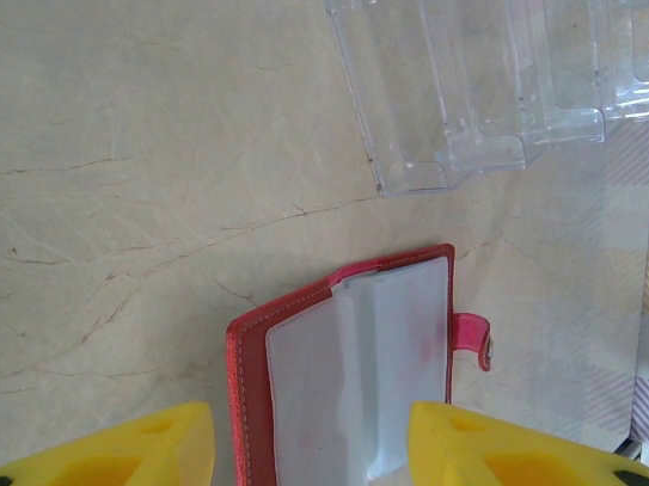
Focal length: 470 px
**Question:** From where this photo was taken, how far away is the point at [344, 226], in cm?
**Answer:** 19.8 centimeters.

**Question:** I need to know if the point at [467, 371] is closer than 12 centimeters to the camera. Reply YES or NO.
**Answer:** NO.

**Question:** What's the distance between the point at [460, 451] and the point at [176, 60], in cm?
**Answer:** 12.9 centimeters.

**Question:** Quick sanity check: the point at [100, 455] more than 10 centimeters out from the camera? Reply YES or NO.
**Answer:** NO.

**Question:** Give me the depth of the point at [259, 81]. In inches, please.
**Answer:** 6.4 inches.

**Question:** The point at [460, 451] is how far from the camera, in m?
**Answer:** 0.069 meters.

